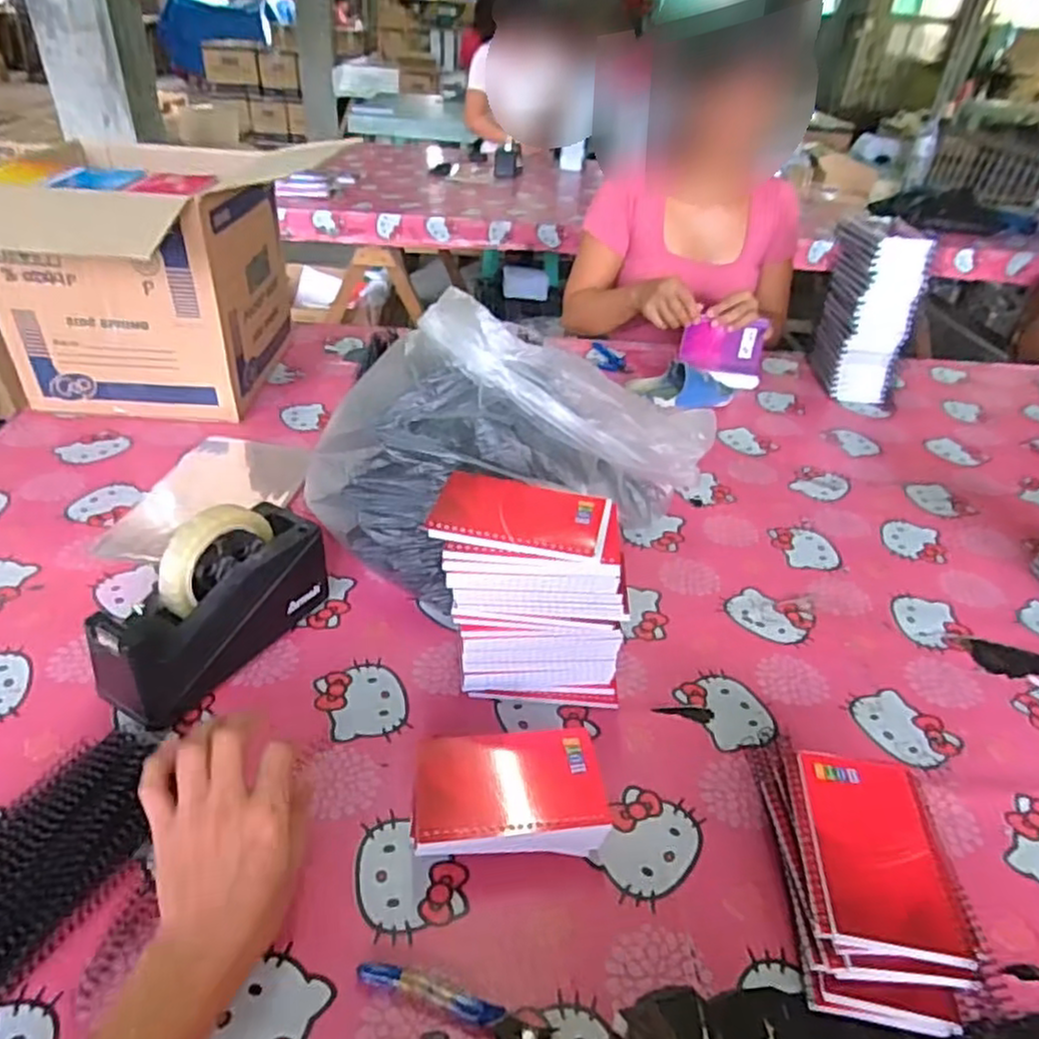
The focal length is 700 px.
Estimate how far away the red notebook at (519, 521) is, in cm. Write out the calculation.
Edges: (435, 503), (607, 532)
True size ~ 13.7 cm
Size in pixels = sqrt((607 - 435)**2 + (532 - 503)**2) = 174 px
Distance from the camera = focal length * true size / size in pixels = 700 * 13.7 / 174 = 55.1 cm
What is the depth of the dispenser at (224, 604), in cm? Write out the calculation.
Edges: (102, 699), (312, 522)
True size ~ 23.9 cm
Size in pixels = sqrt((312 - 102)**2 + (699 - 522)**2) = 275 px
Distance from the camera = focal length * true size / size in pixels = 700 * 23.9 / 275 = 60.8 cm
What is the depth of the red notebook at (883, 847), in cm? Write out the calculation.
Edges: (795, 754), (976, 969)
True size ~ 18.5 cm
Size in pixels = sqrt((976 - 795)**2 + (969 - 754)**2) = 281 px
Distance from the camera = focal length * true size / size in pixels = 700 * 18.5 / 281 = 46.1 cm
